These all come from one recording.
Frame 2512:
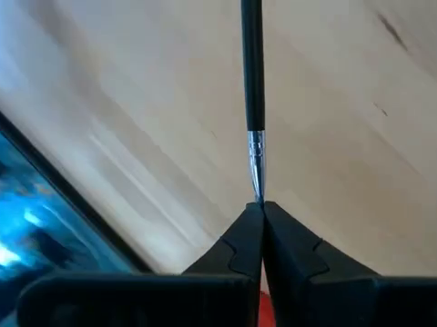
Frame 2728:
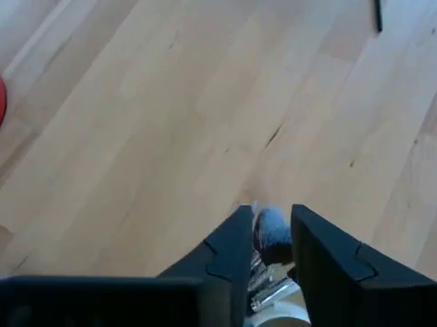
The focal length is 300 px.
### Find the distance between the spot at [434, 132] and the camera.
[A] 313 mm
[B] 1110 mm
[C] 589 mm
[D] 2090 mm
[A] 313 mm

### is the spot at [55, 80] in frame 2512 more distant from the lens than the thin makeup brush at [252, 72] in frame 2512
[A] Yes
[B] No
[A] Yes

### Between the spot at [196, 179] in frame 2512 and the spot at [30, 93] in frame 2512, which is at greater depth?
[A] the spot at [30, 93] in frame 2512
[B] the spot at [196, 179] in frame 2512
[A] the spot at [30, 93] in frame 2512

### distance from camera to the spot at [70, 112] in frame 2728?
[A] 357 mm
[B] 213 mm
[A] 357 mm

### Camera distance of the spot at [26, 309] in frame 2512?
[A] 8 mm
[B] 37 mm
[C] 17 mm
[B] 37 mm

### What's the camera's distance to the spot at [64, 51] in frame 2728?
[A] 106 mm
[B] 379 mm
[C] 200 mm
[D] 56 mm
[B] 379 mm

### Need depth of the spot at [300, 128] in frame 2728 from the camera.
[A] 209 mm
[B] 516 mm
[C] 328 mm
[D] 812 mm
[C] 328 mm

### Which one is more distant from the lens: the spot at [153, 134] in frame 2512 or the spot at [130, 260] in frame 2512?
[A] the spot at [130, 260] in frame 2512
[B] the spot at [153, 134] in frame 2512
[A] the spot at [130, 260] in frame 2512

